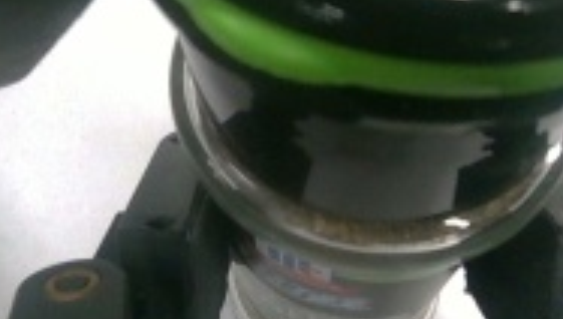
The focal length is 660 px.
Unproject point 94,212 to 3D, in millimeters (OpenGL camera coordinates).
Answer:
(-41, -11, -144)

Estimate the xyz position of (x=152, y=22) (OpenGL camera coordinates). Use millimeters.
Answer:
(-33, 35, -168)

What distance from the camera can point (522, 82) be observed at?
31mm

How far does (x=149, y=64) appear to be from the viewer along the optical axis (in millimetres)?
162

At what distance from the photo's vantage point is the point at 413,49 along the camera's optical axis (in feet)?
0.10

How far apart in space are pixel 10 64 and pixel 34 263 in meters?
0.10

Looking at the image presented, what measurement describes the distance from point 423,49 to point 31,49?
0.104ft

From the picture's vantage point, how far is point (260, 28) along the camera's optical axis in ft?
0.10

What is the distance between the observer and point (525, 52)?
0.03 meters

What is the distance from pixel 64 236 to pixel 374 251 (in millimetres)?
103

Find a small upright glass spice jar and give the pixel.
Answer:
[335, 299]

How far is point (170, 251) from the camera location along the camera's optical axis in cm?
6.7

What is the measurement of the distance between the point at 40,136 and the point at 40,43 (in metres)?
0.11

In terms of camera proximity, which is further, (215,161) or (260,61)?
(215,161)

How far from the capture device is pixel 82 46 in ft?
0.54

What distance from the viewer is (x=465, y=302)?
13.4 centimetres
